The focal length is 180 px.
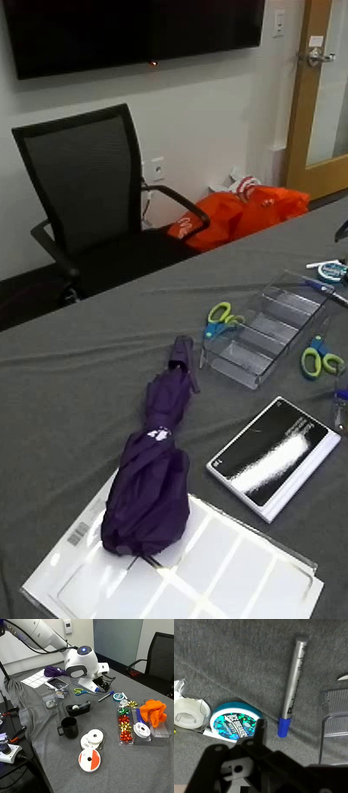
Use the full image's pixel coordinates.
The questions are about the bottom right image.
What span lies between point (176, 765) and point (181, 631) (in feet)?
1.030

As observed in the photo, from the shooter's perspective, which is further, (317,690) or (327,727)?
(327,727)

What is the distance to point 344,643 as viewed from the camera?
0.187 m

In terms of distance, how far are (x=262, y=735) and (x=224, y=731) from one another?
6.58 inches

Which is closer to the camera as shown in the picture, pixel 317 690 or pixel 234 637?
pixel 234 637

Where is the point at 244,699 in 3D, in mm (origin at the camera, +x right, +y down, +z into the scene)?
(-23, -9, 254)

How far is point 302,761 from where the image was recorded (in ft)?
1.256

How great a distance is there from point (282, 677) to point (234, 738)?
134mm

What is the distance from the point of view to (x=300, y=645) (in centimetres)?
18.0

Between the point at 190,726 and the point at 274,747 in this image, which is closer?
the point at 190,726

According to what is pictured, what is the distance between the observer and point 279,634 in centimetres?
18.6

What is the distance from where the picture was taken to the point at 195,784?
0.276 ft

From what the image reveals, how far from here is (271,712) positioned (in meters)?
0.272

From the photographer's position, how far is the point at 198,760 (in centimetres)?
39.1

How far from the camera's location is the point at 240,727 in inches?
10.94

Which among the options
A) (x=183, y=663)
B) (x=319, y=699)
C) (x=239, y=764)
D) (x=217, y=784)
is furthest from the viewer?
(x=319, y=699)

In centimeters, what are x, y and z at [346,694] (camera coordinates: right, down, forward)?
(12.0, -1.6, 23.6)

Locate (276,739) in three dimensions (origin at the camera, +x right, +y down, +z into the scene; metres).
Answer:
(0.029, 0.062, 0.327)

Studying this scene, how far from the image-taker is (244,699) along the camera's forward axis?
0.254m

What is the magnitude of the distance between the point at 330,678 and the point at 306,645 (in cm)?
6.4

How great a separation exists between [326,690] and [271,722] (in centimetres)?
10.4

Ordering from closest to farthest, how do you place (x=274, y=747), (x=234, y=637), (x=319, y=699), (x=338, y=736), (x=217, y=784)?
(x=217, y=784)
(x=234, y=637)
(x=319, y=699)
(x=338, y=736)
(x=274, y=747)

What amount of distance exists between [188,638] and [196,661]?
2.7cm
